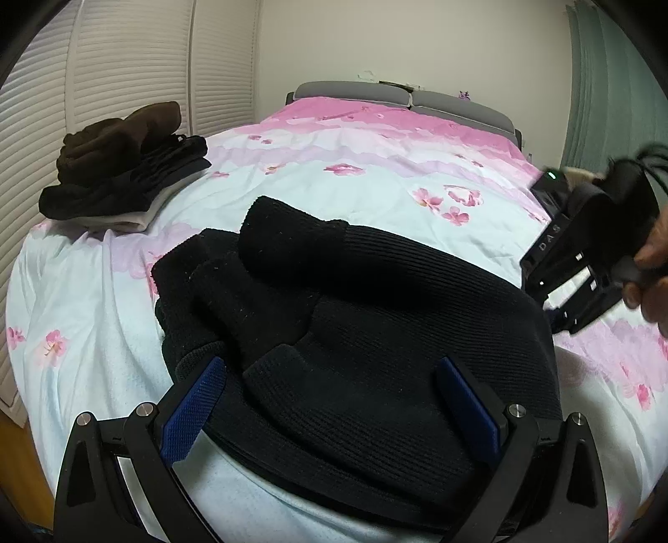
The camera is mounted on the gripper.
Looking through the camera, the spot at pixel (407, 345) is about 11.3 centimetres away.
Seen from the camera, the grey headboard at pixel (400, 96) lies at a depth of 151.8 centimetres.
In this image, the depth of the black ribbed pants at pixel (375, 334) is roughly 11.8 centimetres.
